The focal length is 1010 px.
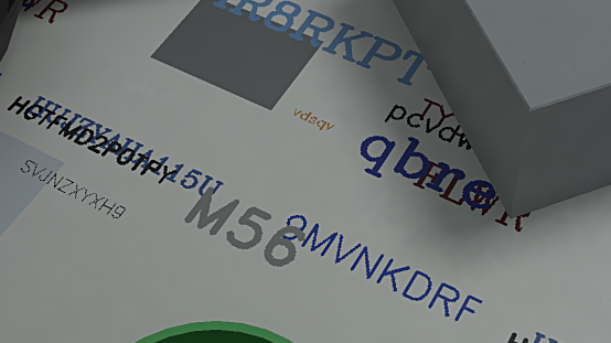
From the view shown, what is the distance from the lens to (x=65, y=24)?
0.544 m

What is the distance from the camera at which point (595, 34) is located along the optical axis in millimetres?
409

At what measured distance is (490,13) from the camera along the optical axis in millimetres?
419

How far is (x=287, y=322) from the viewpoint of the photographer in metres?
0.436

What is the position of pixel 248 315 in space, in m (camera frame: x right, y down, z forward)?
(-0.024, 0.062, 0.439)

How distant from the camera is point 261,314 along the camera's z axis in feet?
1.440

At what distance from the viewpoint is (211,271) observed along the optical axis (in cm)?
45.3

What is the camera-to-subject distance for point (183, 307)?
444 mm

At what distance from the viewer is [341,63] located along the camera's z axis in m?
0.516

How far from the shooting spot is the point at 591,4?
418mm
